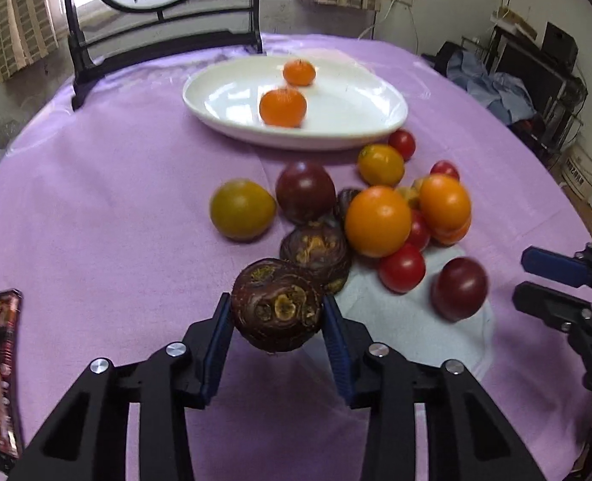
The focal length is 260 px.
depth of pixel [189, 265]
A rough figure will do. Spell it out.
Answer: one hundred fifty-six millimetres
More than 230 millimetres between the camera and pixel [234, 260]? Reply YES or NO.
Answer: NO
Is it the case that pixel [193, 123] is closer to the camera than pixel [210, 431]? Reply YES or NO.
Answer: NO
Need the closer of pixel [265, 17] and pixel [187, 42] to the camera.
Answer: pixel [187, 42]
